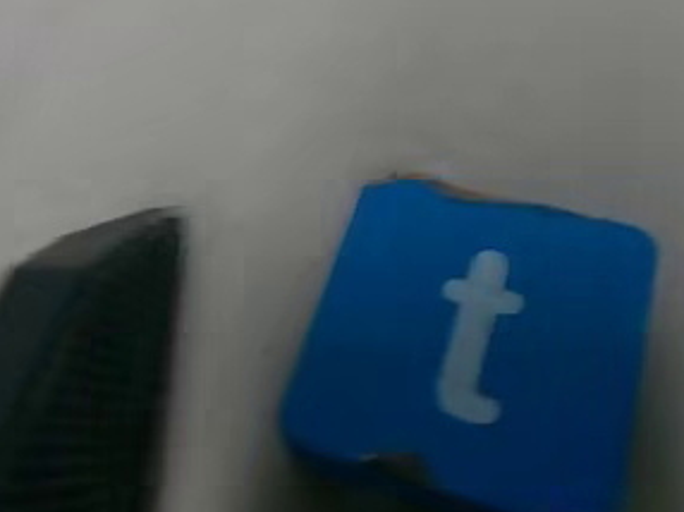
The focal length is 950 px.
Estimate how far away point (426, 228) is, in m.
0.095
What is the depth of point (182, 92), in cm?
12.0
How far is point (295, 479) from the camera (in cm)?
9.3
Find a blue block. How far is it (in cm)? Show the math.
Pixel: (469, 369)
Endpoints: (317, 314), (638, 394)
Size in pixels = √((638 − 317)² + (394 − 314)²) = 331 px
Physical size ≈ 3.0 cm
Distance = focal length × physical size ÷ size in pixels = 950 × 3.0 ÷ 331 = 8.6 cm
